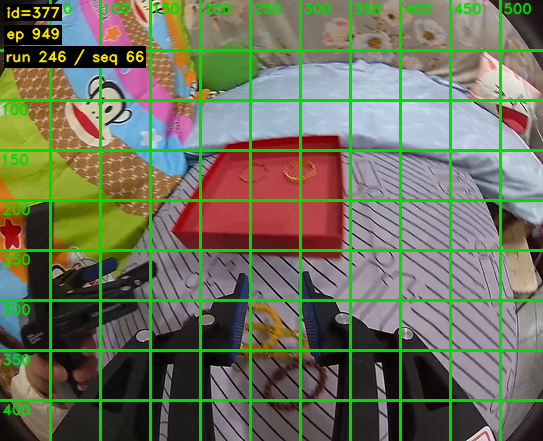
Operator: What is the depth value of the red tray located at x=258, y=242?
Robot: Approximately 26.3 centimetres
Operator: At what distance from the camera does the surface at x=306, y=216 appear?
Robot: Approximately 31.3 centimetres
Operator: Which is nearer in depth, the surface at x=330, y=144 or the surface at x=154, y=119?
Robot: The surface at x=330, y=144
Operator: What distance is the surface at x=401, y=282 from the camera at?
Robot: Approximately 21.6 centimetres
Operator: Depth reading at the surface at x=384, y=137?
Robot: Approximately 35.7 centimetres
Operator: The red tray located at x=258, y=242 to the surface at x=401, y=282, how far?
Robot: Approximately 18.7 centimetres
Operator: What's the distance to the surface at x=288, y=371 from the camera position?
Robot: Approximately 18.7 centimetres
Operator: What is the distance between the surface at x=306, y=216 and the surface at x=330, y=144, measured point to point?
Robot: Approximately 16.9 centimetres
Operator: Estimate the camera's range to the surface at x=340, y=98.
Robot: Approximately 51.6 centimetres
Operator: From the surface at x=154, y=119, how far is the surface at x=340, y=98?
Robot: Approximately 54.3 centimetres
